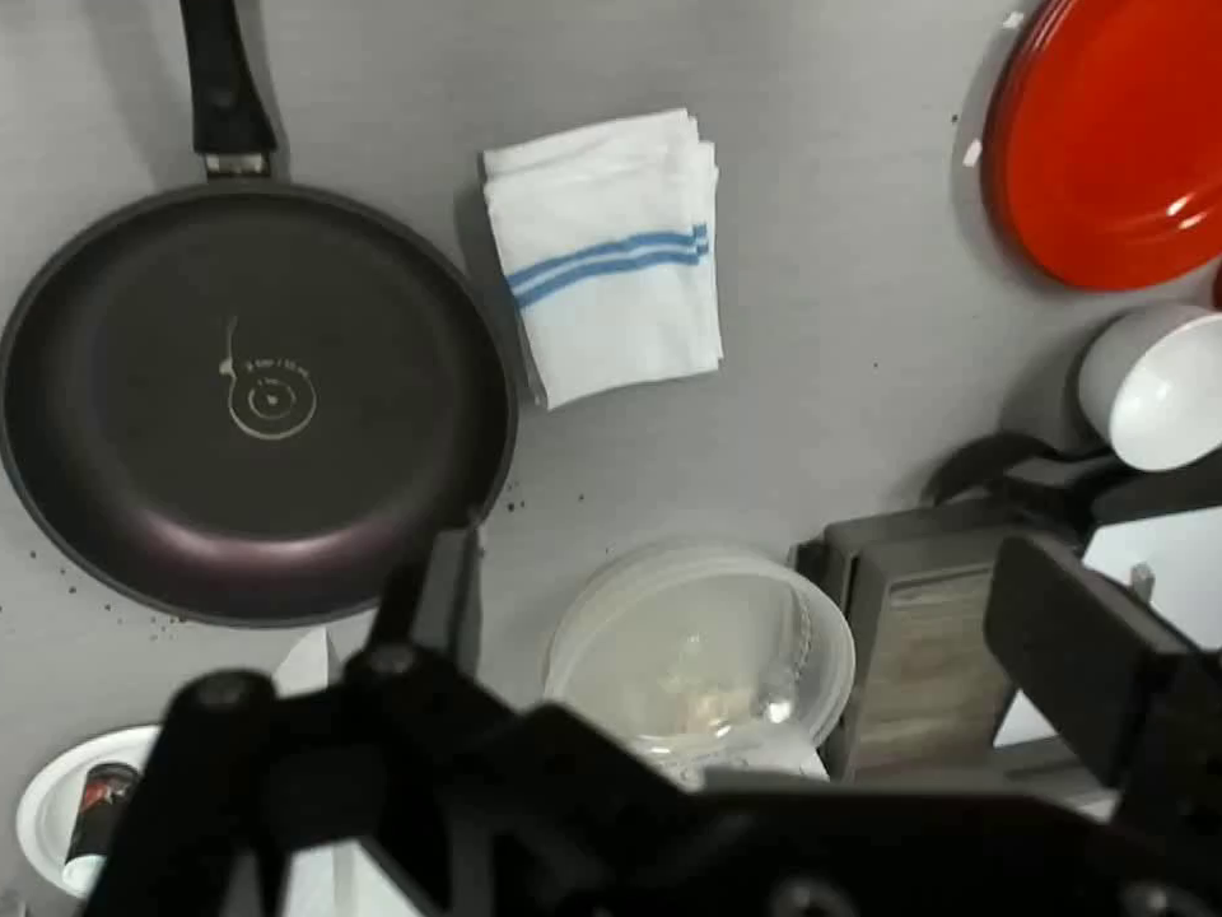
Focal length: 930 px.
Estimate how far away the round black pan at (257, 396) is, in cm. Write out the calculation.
True size ≈ 27.7 cm
Edge pixels: (30, 511), (383, 215)
Size in pixels = √((383 - 30)² + (511 - 215)²) = 461 px
Distance = focal length · true size / size in pixels = 930 · 27.7 / 461 = 55.9 cm
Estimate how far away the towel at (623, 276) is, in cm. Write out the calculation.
True size ≈ 17.2 cm
Edge pixels: (588, 127), (648, 381)
Size in pixels = √((648 - 588)² + (381 - 127)²) = 261 px
Distance = focal length · true size / size in pixels = 930 · 17.2 / 261 = 61.3 cm
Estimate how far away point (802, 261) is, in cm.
64.3
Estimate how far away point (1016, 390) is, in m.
0.734
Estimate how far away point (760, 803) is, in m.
0.094
